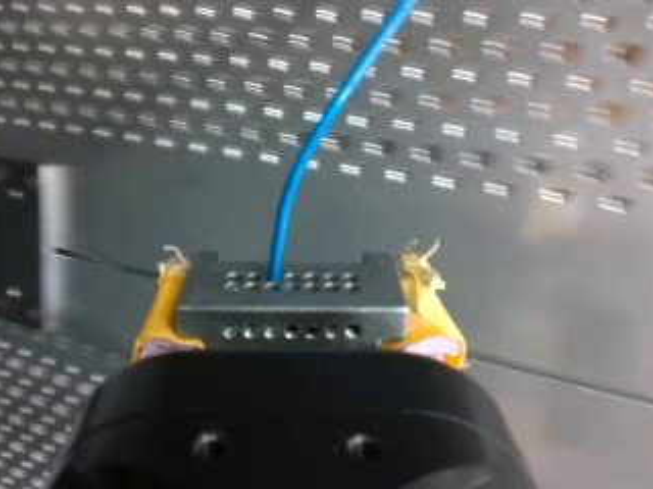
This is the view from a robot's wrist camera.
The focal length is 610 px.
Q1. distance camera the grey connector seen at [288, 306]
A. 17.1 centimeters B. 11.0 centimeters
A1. B

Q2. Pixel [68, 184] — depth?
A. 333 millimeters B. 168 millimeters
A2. A

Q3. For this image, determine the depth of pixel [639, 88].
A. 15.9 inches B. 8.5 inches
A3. B

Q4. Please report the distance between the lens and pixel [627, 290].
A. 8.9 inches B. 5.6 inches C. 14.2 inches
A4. A

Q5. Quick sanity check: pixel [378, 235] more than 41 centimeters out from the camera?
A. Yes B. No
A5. B

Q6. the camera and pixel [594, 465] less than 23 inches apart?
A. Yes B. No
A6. A

